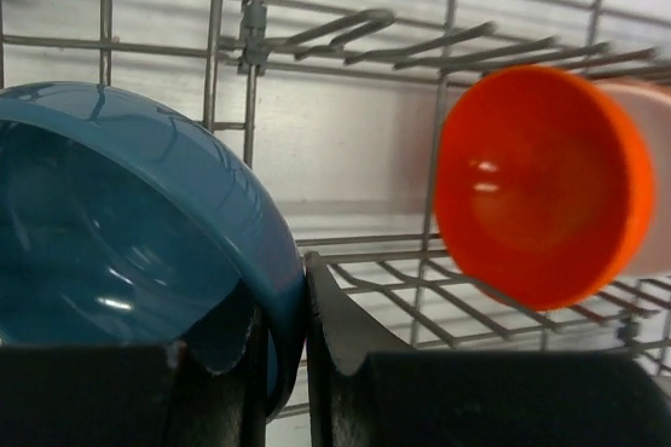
What's the length of the vector from the rack @ (427, 272) to the blue bowl @ (84, 214), in cm? 21.6
What would you say the width of the orange bowl @ (545, 192) is, in cm? 10.7
